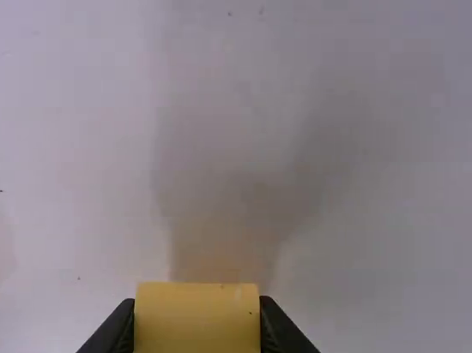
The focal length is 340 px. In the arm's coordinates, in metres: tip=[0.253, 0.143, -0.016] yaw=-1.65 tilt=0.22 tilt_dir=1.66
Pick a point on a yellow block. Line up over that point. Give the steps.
Yellow block: at (197, 331)
Going straight down, the gripper lands at: (200, 316)
Offset right in the image: about 0.002 m
Offset up in the image: about 0.006 m, ignoring height (the point only appears below the landing spot because of the viewpoint)
Image right, in the arm's axes = (cos(yaw), sin(yaw)) = (cos(-1.65), sin(-1.65)) = (-0.079, -0.997)
Image up, in the arm's axes = (-sin(yaw), cos(yaw)) = (0.997, -0.079)
Move = offset right * image right + offset up * image up = 0.002 * (-0.079, -0.997) + 0.006 * (0.997, -0.079) = (0.006, -0.002) m
New position = tip + move = (0.253, 0.143) + (0.006, -0.002) = (0.259, 0.141) m
Length of the move = sqrt(0.006^2 + (-0.002)^2) = 0.006 m
Lined up already (within 0.02 m)? 0.006 < 0.02, so yes
